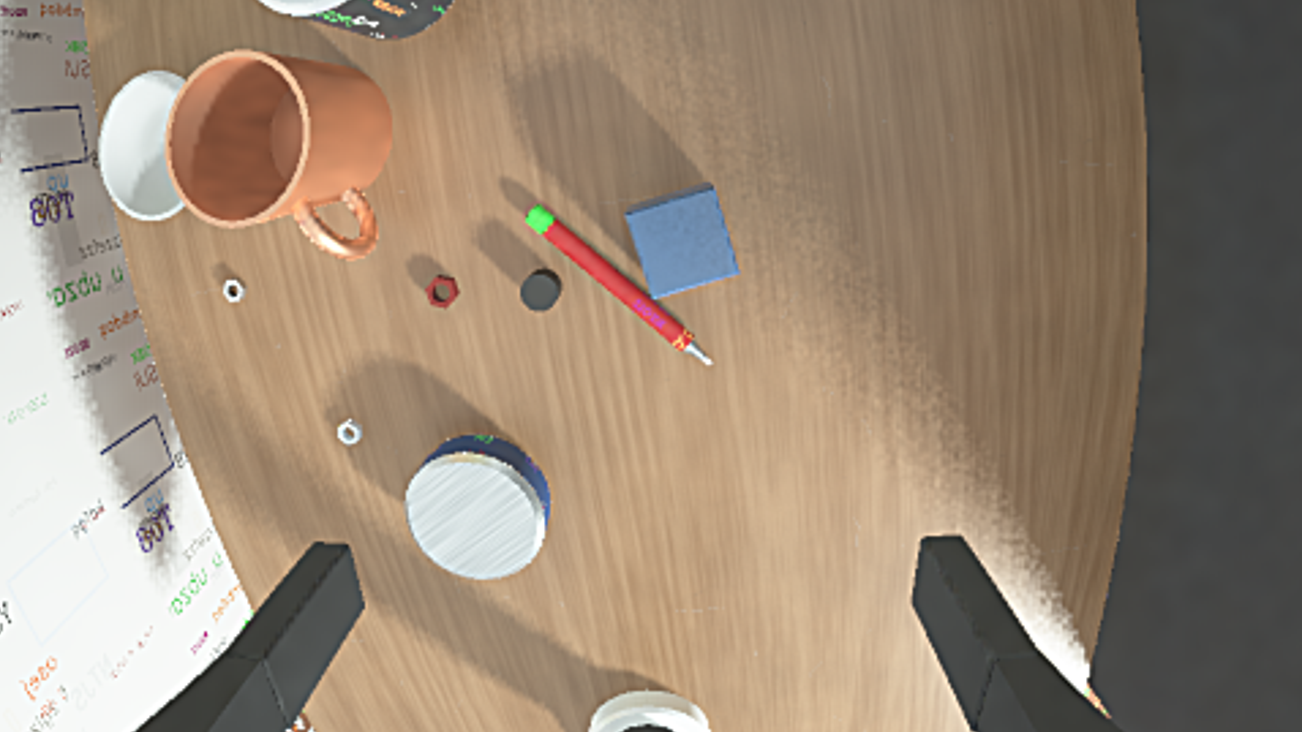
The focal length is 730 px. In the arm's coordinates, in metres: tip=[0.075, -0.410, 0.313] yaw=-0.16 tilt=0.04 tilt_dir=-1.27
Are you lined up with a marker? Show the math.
Marker: pixel (614, 281)
Going straight down, the gripper lands at: (651, 278)
Error right in the image ≈ -0.020 m
Error up in the image ≈ 0.002 m
Image right, in the arm's axes = (cos(yaw), sin(yaw)) = (cos(-0.16), sin(-0.16)) = (0.987, -0.159)
Image up, in the arm's axes = (-sin(yaw), cos(yaw)) = (0.159, 0.987)
Move = error right × image right + error up × image up = -0.020 × (0.987, -0.159) + 0.002 × (0.159, 0.987) = (-0.019, 0.005) m
Target = tip + move = (0.075, -0.410) + (-0.019, 0.005) = (0.056, -0.405) m
Distance to move = √((-0.019)² + 0.005²) = 0.01965 m
Lined up (within 0.02 m)? 0.01965 < 0.02, so yes
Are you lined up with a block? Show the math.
Block: pixel (682, 240)
Going straight down, the gripper lands at: (651, 278)
Error right in the image ≈ 0.016 m
Error up in the image ≈ 0.027 m
Image right, in the arm's axes = (cos(yaw), sin(yaw)) = (cos(-0.16), sin(-0.16)) = (0.987, -0.159)
Image up, in the arm's axes = (-sin(yaw), cos(yaw)) = (0.159, 0.987)
Move = error right × image right + error up × image up = 0.016 × (0.987, -0.159) + 0.027 × (0.159, 0.987) = (0.020, 0.024) m
Target = tip + move = (0.075, -0.410) + (0.020, 0.024) = (0.095, -0.386) m
Distance to move = √(0.020² + 0.024²) = 0.031 m
Lined up (within 0.02 m)? 0.031 ≥ 0.02, so no
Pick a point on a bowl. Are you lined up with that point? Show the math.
Bowl: pixel (140, 148)
Going straight down, the gripper lands at: (651, 278)
Error right in the image ≈ -0.314 m
Error up in the image ≈ 0.111 m
Image right, in the arm's axes = (cos(yaw), sin(yaw)) = (cos(-0.16), sin(-0.16)) = (0.987, -0.159)
Image up, in the arm's axes = (-sin(yaw), cos(yaw)) = (0.159, 0.987)
Move = error right × image right + error up × image up = -0.314 × (0.987, -0.159) + 0.111 × (0.159, 0.987) = (-0.292, 0.159) m
Target = tip + move = (0.075, -0.410) + (-0.292, 0.159) = (-0.217, -0.251) m
Distance to move = √((-0.292)² + 0.159²) = 0.332 m
Lined up (within 0.02 m)? 0.332 ≥ 0.02, so no
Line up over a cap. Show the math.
Cap: pixel (540, 289)
Going straight down, the gripper lands at: (651, 278)
Error right in the image ≈ -0.058 m
Error up in the image ≈ 0.001 m
Image right, in the arm's axes = (cos(yaw), sin(yaw)) = (cos(-0.16), sin(-0.16)) = (0.987, -0.159)
Image up, in the arm's axes = (-sin(yaw), cos(yaw)) = (0.159, 0.987)
Move = error right × image right + error up × image up = -0.058 × (0.987, -0.159) + 0.001 × (0.159, 0.987) = (-0.057, 0.010) m
Target = tip + move = (0.075, -0.410) + (-0.057, 0.010) = (0.018, -0.400) m
Distance to move = √((-0.057)² + 0.010²) = 0.058 m
Lined up already (within 0.02 m)? 0.058 ≥ 0.02, so no
